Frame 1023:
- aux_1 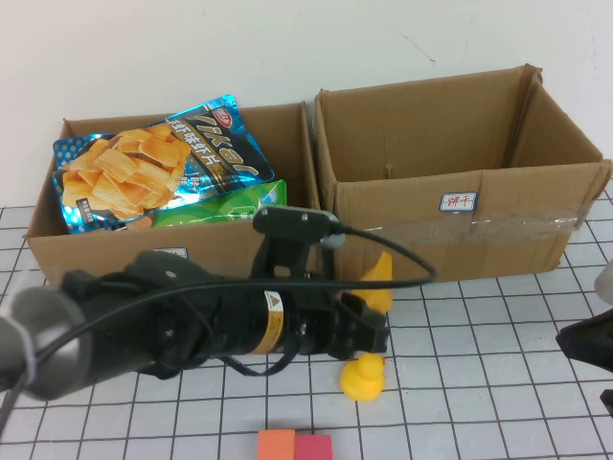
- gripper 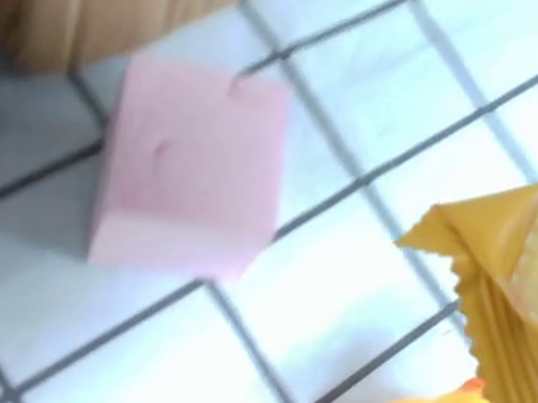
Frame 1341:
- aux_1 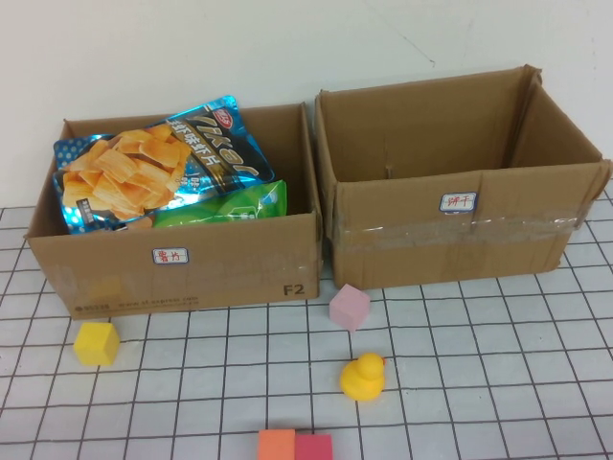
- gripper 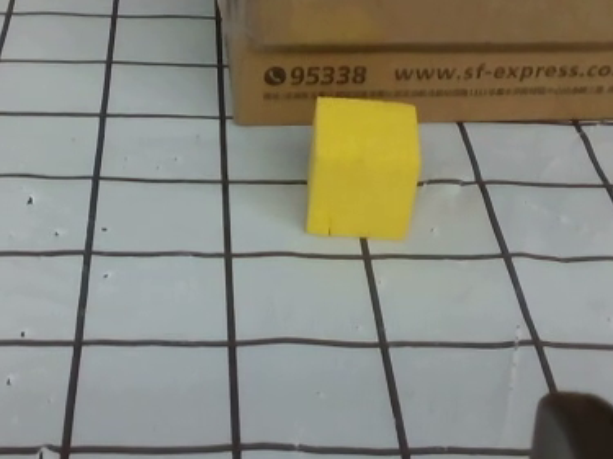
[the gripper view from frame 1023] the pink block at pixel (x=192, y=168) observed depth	0.195 m
